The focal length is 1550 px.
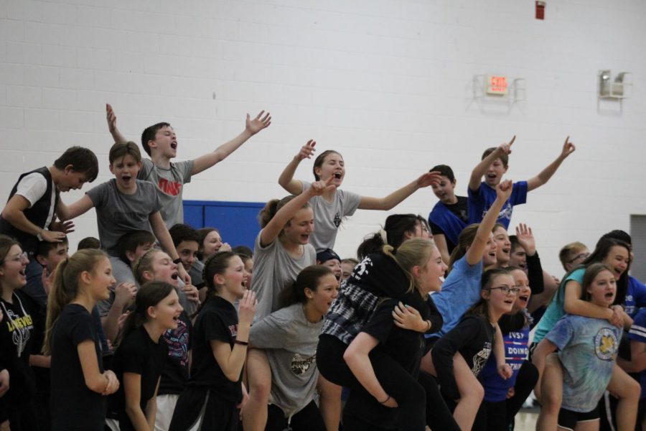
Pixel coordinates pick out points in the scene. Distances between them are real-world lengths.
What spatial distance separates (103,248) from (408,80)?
760 cm

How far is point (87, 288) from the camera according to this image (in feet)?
23.7

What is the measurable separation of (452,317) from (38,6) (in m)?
6.20

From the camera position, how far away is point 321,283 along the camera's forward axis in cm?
884

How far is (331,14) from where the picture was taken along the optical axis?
16.7 meters

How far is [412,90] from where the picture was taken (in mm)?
17422

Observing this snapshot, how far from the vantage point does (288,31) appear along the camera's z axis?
16.3 metres

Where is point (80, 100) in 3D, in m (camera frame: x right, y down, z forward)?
(-2.27, -1.08, 14.52)

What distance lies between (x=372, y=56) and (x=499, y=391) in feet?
25.6

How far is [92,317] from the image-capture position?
7.12m

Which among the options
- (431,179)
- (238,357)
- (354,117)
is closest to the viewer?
(238,357)

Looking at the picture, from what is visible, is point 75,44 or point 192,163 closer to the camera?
point 192,163

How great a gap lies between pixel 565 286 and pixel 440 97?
22.8 ft

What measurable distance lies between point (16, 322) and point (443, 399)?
2.40 metres

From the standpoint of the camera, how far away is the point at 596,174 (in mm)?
19078

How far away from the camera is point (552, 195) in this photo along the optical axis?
18672 mm

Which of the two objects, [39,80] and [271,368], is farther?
[39,80]

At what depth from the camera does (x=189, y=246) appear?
35.8 ft

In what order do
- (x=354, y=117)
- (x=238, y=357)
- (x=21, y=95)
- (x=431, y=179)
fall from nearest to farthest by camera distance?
(x=238, y=357)
(x=431, y=179)
(x=21, y=95)
(x=354, y=117)

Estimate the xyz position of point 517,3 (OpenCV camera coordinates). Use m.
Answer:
(2.33, -2.52, 18.53)

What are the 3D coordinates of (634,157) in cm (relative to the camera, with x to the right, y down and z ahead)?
(392, -73, 1950)

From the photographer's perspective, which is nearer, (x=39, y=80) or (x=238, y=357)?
(x=238, y=357)

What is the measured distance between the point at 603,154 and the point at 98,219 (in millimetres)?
9956
